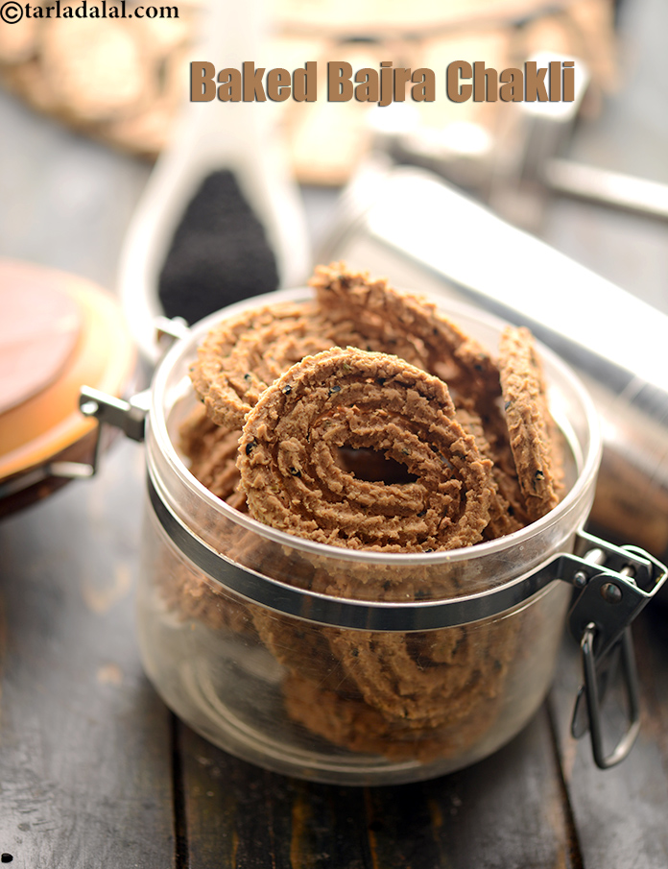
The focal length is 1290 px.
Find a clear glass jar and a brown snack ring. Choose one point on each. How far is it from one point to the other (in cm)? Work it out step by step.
Clear glass jar: at (349, 613), depth: about 28.7 cm
Brown snack ring: at (372, 422), depth: about 29.8 cm
Gap in the image plane: about 4.3 cm
Depth gap = 29.8 - 28.7 = 1.1 cm
Total distance = sqrt(gap in the image plane^2 + depth gap^2) = sqrt(4.3^2 + 1.1^2) = 4.4 cm
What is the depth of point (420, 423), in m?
0.295
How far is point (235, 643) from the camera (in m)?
0.307
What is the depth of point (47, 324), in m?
0.389
